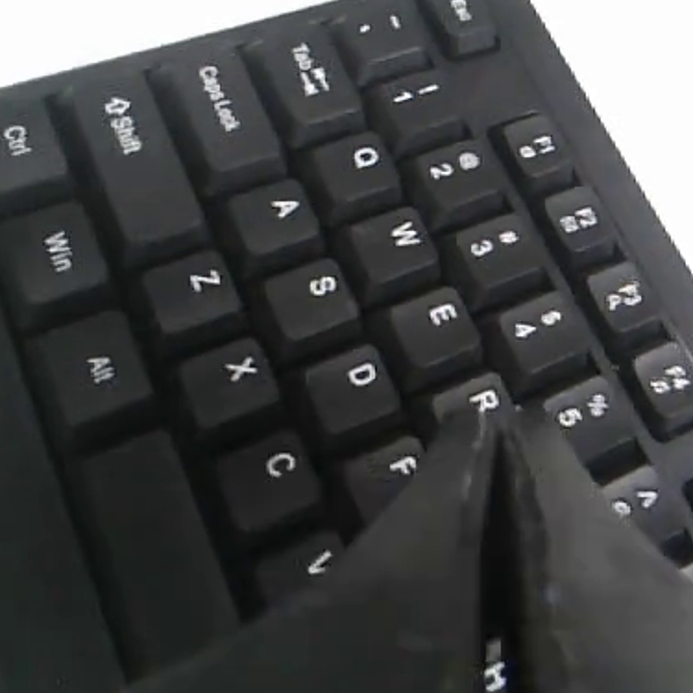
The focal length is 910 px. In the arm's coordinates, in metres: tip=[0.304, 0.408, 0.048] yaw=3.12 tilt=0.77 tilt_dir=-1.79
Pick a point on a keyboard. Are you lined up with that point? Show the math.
Keyboard: at (213, 272)
Where the gripper would land if it went straight down: (424, 565)
Error right in the image ≈ -0.044 m
Error up in the image ≈ 0.049 m
Image right, in the arm's axes = (cos(yaw), sin(yaw)) = (cos(3.12), sin(3.12)) = (-1.000, 0.022)
Image up, in the arm's axes = (-sin(yaw), cos(yaw)) = (-0.022, -1.000)
Move = error right × image right + error up × image up = -0.044 × (-1.000, 0.022) + 0.049 × (-0.022, -1.000) = (0.043, -0.050) m
New position = tip + move = (0.304, 0.408) + (0.043, -0.050) = (0.347, 0.358) m
Length of the move = √(0.043² + (-0.050)²) = 0.066 m
Lined up (within 0.02 m)? 0.066 ≥ 0.02, so no
